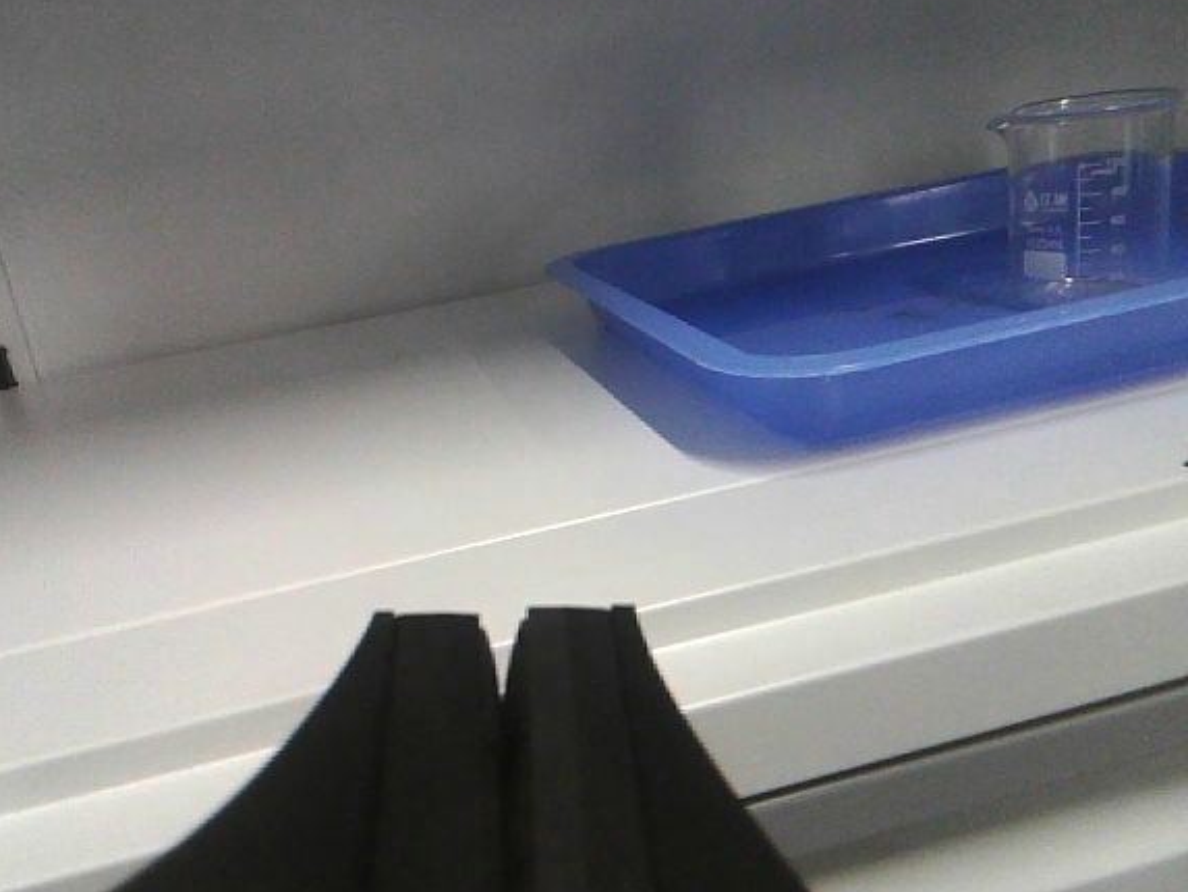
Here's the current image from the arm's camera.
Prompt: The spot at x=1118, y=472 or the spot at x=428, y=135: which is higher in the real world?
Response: spot at x=428, y=135

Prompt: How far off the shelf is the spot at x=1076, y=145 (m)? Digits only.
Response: 0.059

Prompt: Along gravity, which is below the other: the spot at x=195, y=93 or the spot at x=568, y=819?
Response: spot at x=568, y=819

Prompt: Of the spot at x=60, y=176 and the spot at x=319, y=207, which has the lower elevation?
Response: spot at x=319, y=207

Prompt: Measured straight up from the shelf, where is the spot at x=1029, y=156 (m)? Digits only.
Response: 0.055

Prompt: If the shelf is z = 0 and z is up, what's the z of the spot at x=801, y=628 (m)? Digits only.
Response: 0.000

